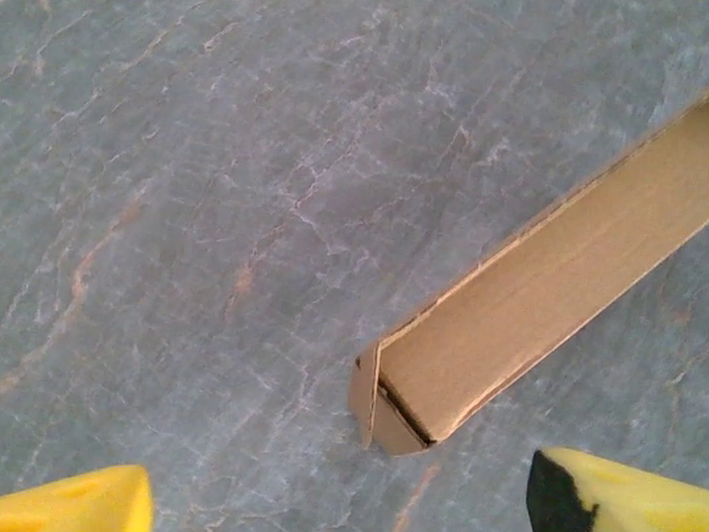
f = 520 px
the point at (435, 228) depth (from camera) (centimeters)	36.2
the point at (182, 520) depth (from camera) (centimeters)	29.0
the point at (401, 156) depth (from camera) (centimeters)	38.4
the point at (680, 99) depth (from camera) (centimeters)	40.6
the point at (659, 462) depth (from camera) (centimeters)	30.7
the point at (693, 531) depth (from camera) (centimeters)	7.1
